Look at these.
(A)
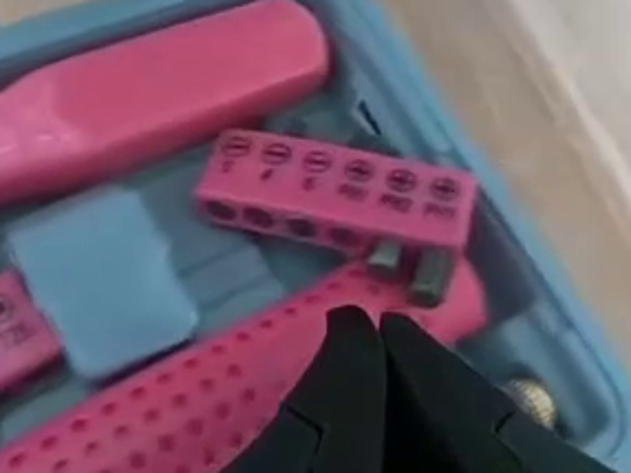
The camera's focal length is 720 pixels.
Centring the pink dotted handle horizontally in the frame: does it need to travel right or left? Right
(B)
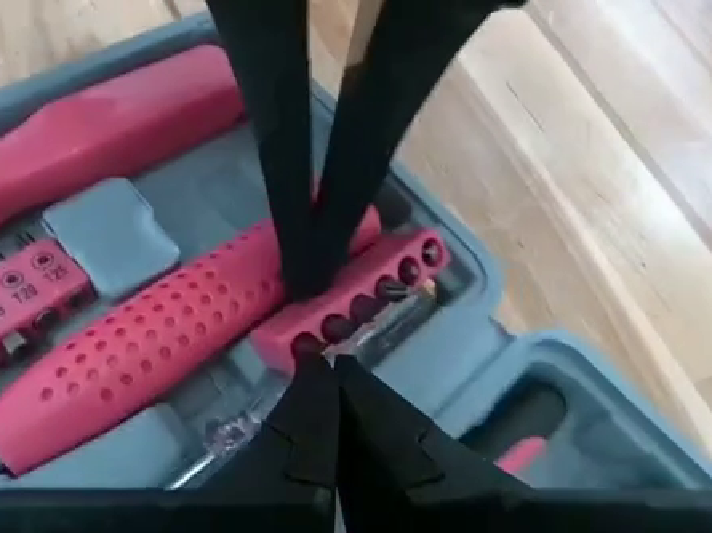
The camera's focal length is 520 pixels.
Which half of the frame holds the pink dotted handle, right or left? Left
